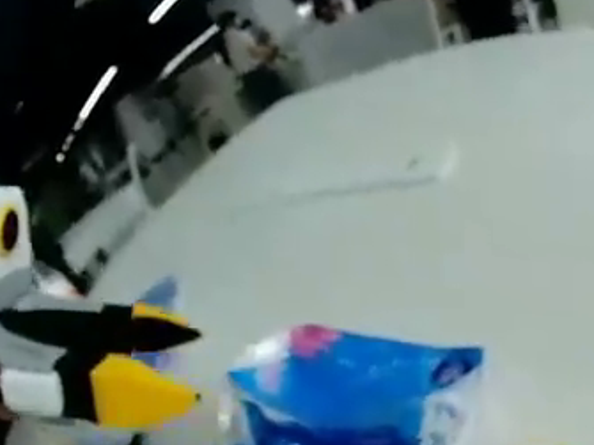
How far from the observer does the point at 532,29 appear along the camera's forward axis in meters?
2.10

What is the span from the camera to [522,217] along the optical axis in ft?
0.73

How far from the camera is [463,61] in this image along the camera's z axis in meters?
0.62

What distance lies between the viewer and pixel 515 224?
0.22 m

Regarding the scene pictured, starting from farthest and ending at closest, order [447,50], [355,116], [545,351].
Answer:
[447,50], [355,116], [545,351]

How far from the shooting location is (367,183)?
378mm

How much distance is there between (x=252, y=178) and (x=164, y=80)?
4651 millimetres

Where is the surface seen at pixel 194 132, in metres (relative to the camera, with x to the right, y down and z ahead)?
(-1.406, -1.208, 4.790)

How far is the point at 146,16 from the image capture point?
164.08 inches

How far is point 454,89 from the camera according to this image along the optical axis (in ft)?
1.64

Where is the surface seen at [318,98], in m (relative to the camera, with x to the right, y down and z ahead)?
(0.039, -0.313, 0.917)

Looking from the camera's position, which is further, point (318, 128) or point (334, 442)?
point (318, 128)

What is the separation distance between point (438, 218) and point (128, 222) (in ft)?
6.80

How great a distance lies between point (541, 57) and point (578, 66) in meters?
0.10

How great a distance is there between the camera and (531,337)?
15.3cm

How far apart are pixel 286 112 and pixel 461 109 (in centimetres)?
62.0

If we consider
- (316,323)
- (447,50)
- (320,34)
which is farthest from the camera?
(320,34)

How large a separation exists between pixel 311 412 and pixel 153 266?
47.0cm

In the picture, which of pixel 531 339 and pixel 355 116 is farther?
pixel 355 116

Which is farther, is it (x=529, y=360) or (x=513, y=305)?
(x=513, y=305)

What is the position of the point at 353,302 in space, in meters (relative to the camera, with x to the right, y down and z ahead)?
(0.038, 0.054, 0.249)

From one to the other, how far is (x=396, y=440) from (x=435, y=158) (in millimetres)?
286

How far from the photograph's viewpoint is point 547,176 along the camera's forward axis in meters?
0.24
